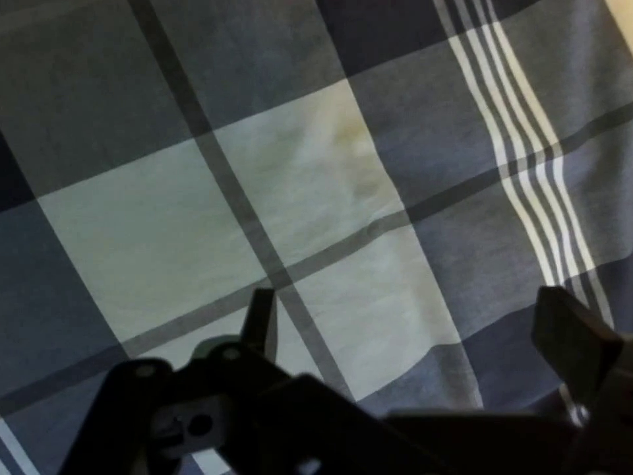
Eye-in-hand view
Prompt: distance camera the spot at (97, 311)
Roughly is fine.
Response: Close to 0.23 meters.

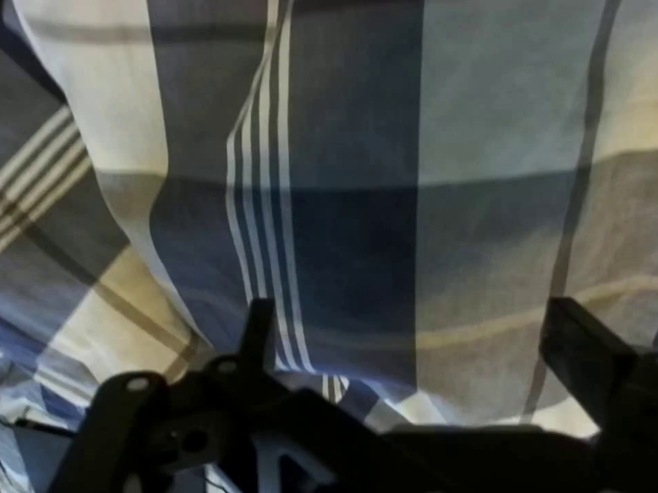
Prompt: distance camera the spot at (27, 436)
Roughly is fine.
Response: Close to 0.90 meters.

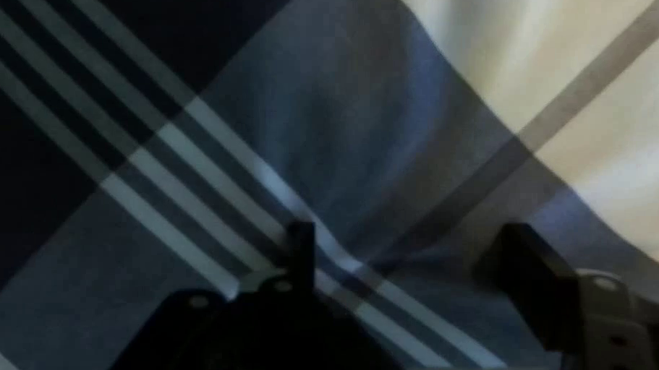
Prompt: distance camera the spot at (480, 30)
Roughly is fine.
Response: Close to 0.15 meters.

